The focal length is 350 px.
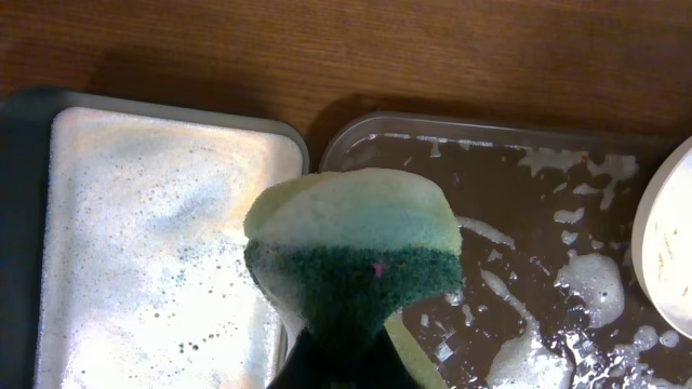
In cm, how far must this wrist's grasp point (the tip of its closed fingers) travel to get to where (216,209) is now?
18.4

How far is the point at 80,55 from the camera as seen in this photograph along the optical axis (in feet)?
0.805

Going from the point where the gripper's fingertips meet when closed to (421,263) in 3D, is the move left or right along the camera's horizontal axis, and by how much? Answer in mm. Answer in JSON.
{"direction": "right", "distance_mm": 17}

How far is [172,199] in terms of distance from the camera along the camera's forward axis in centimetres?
25.1

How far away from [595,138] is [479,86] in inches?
3.83

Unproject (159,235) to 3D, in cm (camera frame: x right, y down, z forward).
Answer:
(-13.5, 2.8, 25.2)

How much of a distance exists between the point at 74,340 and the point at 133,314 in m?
0.048

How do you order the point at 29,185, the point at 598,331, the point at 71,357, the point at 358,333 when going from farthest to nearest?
the point at 598,331 → the point at 71,357 → the point at 29,185 → the point at 358,333

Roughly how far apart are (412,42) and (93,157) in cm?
24.2

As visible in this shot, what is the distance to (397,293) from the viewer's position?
0.074 m

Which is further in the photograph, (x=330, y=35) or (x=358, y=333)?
(x=330, y=35)

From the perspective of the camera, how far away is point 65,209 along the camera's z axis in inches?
9.73

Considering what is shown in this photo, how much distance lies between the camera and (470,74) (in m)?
0.260

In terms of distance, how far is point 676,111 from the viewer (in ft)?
0.887

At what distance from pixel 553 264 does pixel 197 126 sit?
286mm

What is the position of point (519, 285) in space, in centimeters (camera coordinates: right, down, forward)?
(13.5, 7.0, 27.2)

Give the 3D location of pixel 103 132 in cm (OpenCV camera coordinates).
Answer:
(-17.1, -4.4, 24.4)

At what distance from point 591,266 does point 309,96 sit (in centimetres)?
25.5

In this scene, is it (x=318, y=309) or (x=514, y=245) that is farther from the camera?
(x=514, y=245)

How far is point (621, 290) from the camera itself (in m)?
0.277

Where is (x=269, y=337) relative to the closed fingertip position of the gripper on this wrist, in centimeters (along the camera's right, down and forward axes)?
(-5.7, 7.3, 16.7)

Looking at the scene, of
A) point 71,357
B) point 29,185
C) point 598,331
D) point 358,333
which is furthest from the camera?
point 598,331

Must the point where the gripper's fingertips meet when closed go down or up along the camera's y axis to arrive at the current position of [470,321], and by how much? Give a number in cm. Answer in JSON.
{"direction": "down", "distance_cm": 6.4}

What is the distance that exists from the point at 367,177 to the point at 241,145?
0.188 metres

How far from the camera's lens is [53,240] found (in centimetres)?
24.9

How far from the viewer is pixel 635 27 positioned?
264mm

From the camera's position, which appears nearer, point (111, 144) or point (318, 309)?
point (318, 309)
